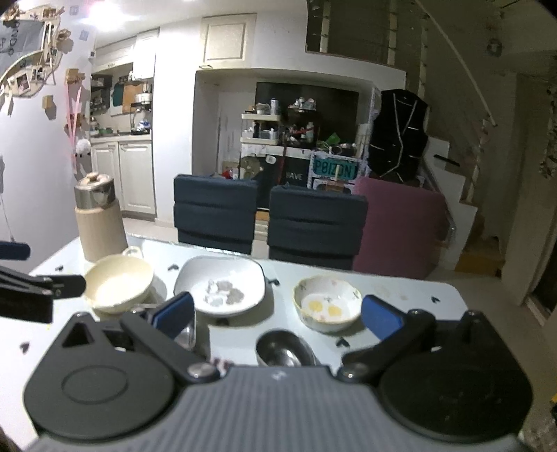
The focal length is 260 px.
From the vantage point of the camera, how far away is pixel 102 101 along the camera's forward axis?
2.50 m

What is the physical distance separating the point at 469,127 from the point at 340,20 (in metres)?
1.39

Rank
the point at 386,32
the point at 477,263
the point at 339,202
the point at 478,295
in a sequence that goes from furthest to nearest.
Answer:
the point at 477,263, the point at 478,295, the point at 386,32, the point at 339,202

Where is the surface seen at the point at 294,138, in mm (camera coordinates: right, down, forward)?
(132, -841, 2097)

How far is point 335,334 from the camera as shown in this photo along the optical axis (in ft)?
1.59

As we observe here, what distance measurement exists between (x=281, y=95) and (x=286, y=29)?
697 millimetres

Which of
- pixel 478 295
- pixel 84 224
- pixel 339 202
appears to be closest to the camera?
pixel 84 224

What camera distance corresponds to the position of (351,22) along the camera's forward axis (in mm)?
1491

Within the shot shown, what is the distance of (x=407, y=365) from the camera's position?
0.177 feet

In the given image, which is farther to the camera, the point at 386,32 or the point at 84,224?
the point at 386,32

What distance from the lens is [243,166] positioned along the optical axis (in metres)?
2.24

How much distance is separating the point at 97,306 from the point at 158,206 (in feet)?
7.33

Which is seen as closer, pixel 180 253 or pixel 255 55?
pixel 180 253

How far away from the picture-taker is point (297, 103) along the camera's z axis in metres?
1.95

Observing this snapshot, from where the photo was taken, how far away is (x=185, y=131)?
2.05 m

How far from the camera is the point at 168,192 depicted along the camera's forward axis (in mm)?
2332

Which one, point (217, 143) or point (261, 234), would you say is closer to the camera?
point (261, 234)

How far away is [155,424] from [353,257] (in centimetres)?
111.4

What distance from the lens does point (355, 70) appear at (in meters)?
1.63

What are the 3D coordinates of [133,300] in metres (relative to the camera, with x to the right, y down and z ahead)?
(-0.282, 0.123, 0.436)

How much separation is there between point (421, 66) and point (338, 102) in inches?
34.18

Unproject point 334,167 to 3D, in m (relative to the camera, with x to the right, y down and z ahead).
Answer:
(0.452, -0.564, 2.029)

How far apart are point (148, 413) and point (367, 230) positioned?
2001 millimetres
